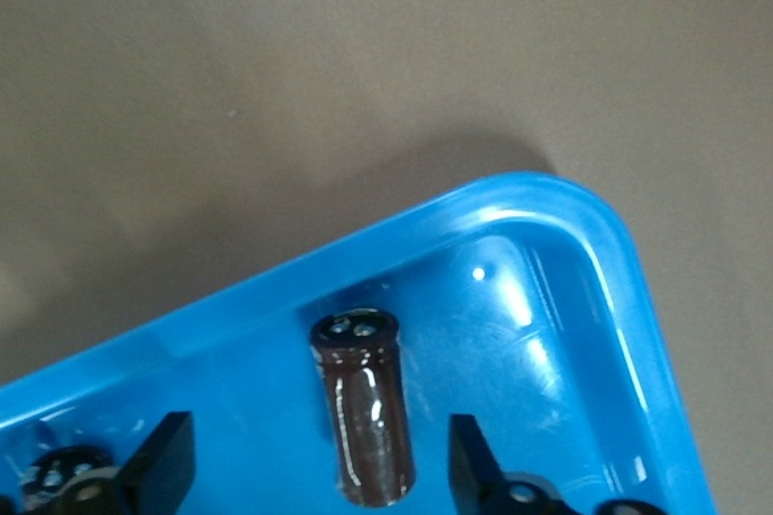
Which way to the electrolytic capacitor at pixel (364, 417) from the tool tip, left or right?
Right.

